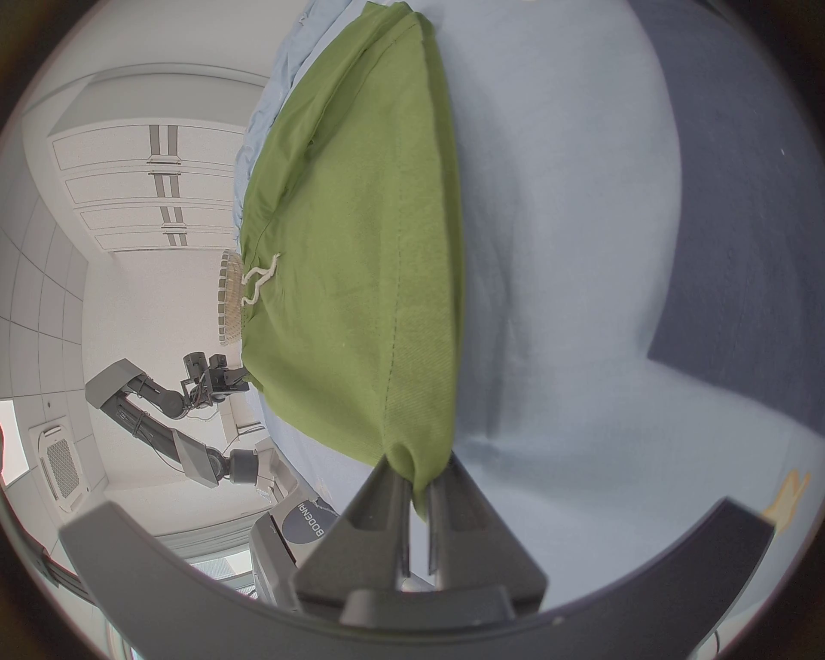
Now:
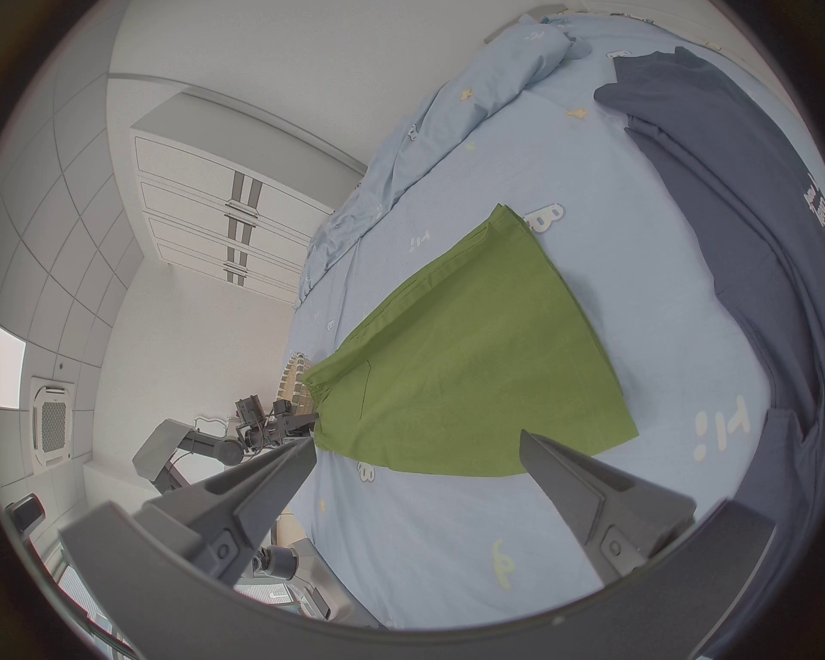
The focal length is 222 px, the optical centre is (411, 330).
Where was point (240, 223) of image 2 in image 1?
[165, 176]
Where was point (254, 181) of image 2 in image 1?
[169, 127]
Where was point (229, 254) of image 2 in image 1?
[164, 215]
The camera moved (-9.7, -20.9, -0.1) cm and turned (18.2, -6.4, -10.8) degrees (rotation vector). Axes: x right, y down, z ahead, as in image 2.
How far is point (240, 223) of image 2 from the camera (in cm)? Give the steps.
Match in image 1: (165, 176)
Lens distortion: too large to triangulate
Estimated depth ≈ 124.9 cm
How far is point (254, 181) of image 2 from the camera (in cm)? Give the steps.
Match in image 1: (169, 127)
Lens distortion: too large to triangulate
Estimated depth ≈ 96.2 cm
